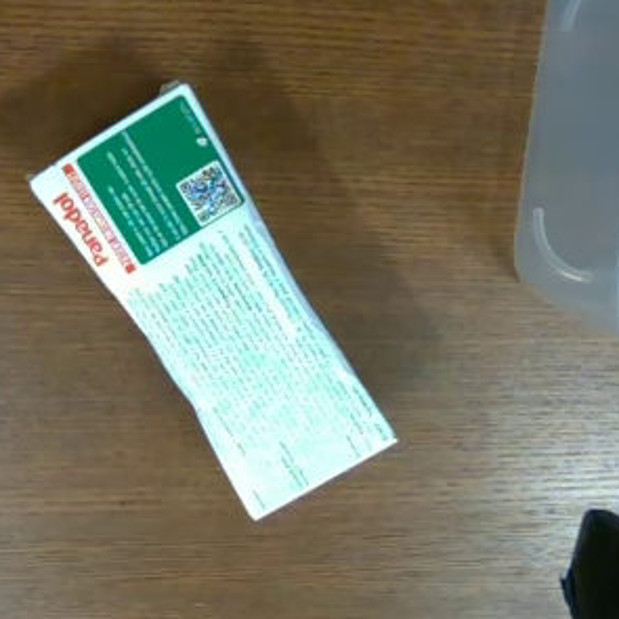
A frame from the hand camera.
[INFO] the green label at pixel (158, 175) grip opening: 3.4 centimeters
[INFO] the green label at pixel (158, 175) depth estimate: 18.5 centimeters
